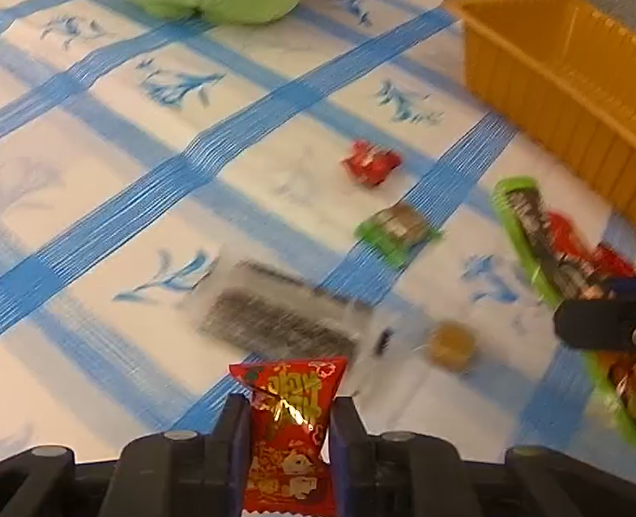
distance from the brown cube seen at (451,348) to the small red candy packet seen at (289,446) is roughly 15 cm
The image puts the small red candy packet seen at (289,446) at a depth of 14 cm.
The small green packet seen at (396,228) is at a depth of 31 cm.
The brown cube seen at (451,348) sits 27 cm from the camera.
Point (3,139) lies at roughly 33 cm from the camera.
